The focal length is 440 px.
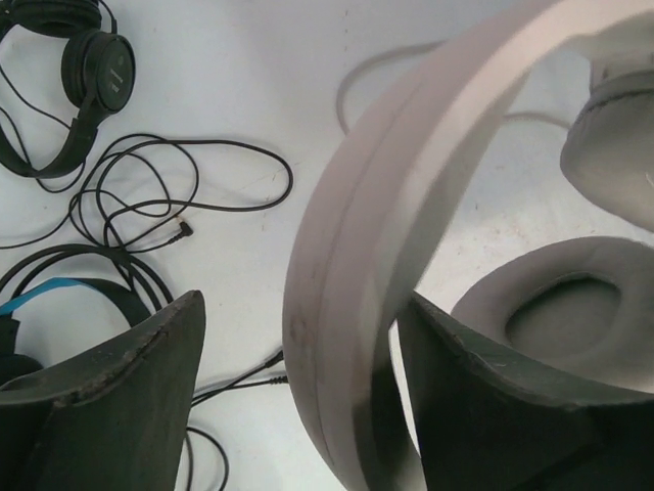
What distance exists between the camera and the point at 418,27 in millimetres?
380

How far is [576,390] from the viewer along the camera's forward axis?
0.230ft

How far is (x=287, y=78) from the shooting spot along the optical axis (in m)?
0.39

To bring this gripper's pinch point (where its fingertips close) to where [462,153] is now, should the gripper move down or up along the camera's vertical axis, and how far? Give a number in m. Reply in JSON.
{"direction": "up", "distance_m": 0.038}

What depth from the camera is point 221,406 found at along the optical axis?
396 mm

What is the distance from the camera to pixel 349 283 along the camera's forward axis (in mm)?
101

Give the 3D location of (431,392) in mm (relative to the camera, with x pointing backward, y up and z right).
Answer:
(-107, -36, 25)

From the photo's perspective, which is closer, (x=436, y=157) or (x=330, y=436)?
(x=436, y=157)

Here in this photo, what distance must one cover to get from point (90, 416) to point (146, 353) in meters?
0.02

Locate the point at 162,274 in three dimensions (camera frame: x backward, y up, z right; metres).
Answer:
(-0.402, -0.027, -0.153)

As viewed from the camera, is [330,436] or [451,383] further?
[330,436]

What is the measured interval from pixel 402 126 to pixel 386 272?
0.105 ft

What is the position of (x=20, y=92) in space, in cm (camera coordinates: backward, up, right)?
(-41.7, 15.1, -30.2)

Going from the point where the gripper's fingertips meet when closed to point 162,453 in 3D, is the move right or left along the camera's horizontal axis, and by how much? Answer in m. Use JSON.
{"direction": "left", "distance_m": 0.030}

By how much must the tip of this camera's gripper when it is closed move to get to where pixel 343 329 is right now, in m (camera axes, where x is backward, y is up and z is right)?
(0.045, -0.002, 0.013)

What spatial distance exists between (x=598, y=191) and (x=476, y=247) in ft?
0.73

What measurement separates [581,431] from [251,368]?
0.37 m

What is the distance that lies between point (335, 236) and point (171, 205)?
332mm

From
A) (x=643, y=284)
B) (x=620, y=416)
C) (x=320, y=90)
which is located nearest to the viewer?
(x=620, y=416)

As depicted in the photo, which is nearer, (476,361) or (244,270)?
(476,361)

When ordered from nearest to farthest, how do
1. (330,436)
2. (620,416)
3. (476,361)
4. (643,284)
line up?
(620,416)
(476,361)
(330,436)
(643,284)

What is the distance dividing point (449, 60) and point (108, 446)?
10.2 centimetres

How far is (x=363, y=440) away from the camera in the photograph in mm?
113

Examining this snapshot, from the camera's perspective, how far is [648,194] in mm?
152

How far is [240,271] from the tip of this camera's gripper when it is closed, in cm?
25.6

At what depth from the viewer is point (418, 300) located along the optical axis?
13.0 cm

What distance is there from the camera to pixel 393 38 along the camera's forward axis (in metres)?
0.38
